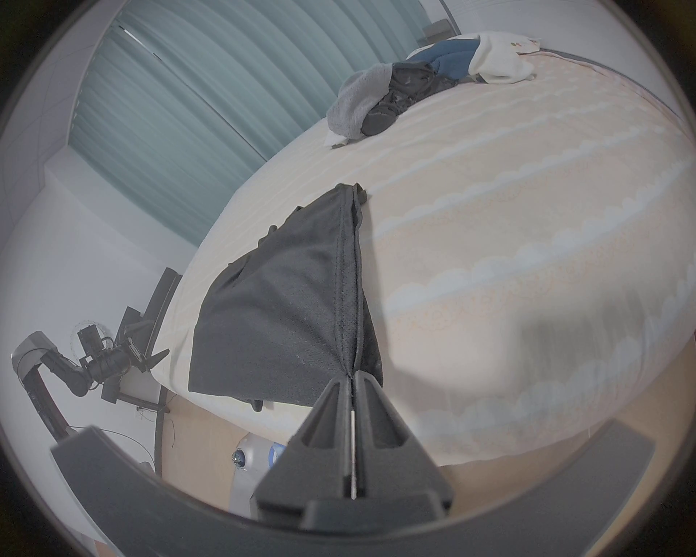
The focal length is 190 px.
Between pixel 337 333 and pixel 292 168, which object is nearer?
pixel 337 333

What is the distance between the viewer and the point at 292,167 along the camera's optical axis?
528mm

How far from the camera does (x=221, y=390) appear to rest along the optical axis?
154mm

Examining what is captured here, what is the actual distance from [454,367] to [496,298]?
0.144 feet

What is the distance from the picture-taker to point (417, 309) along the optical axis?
0.110 m

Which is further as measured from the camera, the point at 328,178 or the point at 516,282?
the point at 328,178

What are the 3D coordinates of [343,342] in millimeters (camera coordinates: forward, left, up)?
(109, 3, -38)

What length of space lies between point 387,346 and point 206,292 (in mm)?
477

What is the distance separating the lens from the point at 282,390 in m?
0.120

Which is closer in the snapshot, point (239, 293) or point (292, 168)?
point (239, 293)

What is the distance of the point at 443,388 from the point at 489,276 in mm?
67

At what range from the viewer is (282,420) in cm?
12.4

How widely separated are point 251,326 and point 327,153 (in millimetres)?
406

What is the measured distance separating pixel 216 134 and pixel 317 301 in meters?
1.900

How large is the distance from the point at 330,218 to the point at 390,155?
0.460 feet

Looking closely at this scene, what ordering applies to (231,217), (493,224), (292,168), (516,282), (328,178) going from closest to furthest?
(516,282)
(493,224)
(328,178)
(292,168)
(231,217)

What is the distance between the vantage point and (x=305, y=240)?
0.190m

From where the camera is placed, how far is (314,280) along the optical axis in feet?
0.498

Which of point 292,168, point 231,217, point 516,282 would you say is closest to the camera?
point 516,282

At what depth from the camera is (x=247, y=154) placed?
131.7cm

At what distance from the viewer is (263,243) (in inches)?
9.34

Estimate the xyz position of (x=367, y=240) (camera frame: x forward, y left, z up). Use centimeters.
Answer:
(16.6, -1.8, 3.4)

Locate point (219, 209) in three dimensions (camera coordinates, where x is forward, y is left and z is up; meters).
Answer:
(1.714, 1.380, 0.747)
